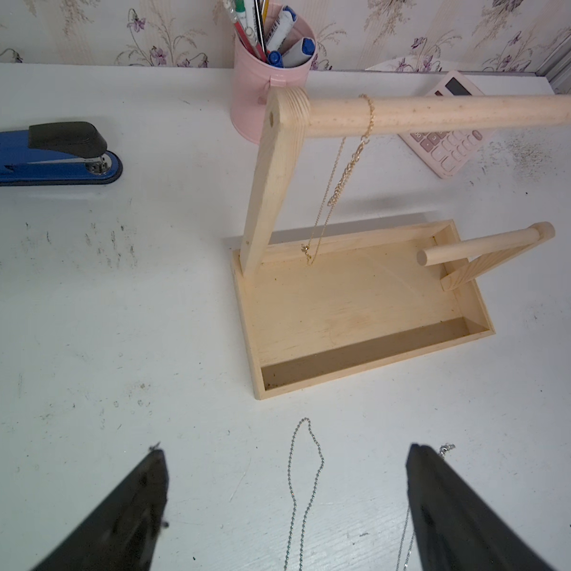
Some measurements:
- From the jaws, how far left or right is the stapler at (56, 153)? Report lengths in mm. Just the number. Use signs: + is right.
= -244
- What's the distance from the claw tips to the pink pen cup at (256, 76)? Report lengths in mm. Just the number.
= 367
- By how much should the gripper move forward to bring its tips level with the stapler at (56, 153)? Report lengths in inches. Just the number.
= 11.4
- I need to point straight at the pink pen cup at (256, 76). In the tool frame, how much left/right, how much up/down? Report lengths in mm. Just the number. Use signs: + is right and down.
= (-40, -117)
